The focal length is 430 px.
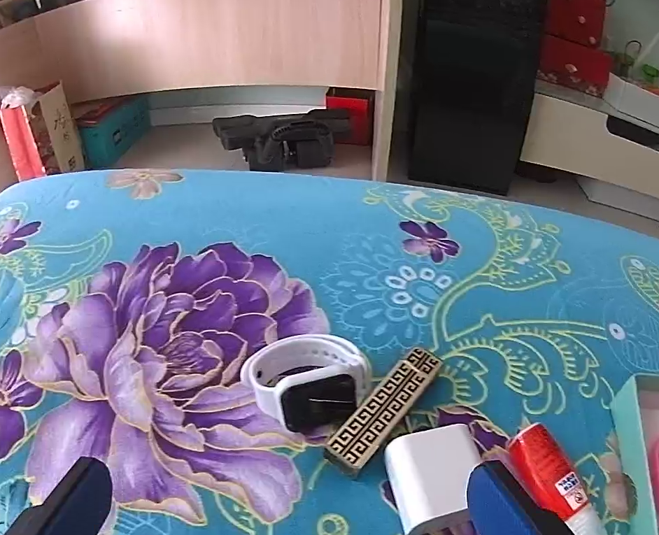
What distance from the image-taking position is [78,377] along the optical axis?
8.41 inches

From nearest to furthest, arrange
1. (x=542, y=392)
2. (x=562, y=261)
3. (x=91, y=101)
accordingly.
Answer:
(x=542, y=392), (x=562, y=261), (x=91, y=101)

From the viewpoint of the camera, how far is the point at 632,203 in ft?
4.177

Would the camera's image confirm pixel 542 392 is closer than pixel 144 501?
No

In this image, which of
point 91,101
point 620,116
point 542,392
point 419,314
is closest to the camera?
point 542,392

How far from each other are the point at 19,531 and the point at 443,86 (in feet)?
4.059

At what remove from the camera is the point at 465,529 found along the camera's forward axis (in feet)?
0.551

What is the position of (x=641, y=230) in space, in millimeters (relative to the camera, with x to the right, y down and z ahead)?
(1116, -180, 1240)

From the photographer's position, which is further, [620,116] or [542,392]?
[620,116]

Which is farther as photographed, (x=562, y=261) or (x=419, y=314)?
(x=562, y=261)

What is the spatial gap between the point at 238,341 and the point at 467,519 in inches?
6.25

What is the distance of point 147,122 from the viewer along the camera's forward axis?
1.551m

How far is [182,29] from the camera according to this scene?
46.57 inches

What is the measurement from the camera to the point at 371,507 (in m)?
0.175

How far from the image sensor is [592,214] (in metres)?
1.260

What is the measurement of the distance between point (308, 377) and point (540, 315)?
0.571 feet

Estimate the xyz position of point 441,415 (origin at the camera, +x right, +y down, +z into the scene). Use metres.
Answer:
(0.061, 0.078, 0.216)

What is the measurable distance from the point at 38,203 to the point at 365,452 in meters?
0.386

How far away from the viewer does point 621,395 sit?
0.678 feet

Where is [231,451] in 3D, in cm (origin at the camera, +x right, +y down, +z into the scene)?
(-4.7, 8.9, 19.1)

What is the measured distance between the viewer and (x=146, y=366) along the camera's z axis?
8.86 inches

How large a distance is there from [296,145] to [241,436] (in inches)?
43.11

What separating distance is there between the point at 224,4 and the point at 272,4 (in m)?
0.146
